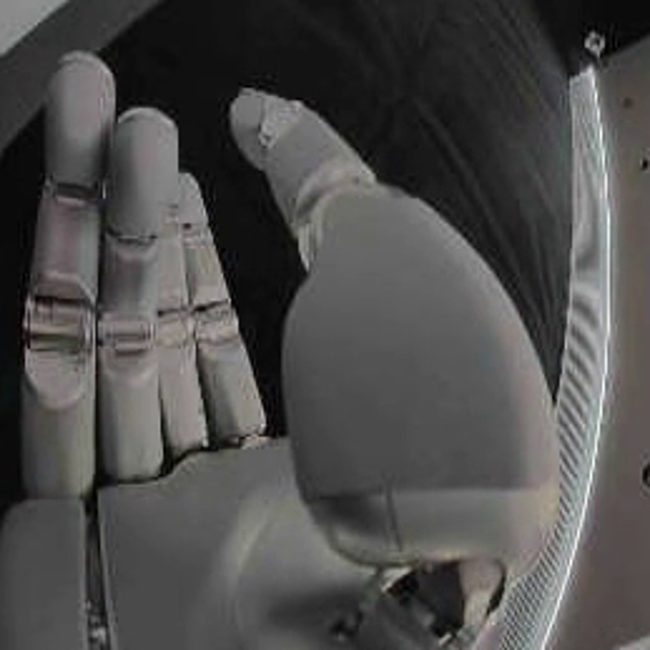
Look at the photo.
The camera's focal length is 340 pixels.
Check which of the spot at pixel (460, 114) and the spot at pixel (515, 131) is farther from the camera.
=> the spot at pixel (515, 131)
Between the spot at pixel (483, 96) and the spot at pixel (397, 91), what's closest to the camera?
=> the spot at pixel (397, 91)
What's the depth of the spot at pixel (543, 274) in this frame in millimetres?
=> 1335 millimeters
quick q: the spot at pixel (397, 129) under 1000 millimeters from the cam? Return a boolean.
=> true
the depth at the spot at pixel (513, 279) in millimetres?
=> 1159 millimeters
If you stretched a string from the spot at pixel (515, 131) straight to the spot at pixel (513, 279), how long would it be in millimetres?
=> 595 millimeters
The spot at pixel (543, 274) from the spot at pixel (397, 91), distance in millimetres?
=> 966 millimeters
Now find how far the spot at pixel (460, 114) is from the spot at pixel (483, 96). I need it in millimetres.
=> 247 millimeters
